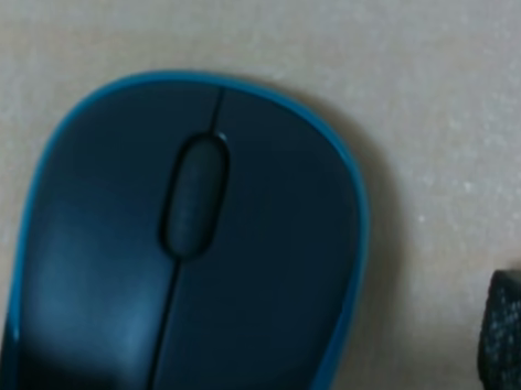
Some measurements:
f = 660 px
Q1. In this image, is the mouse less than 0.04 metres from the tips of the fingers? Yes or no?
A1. yes

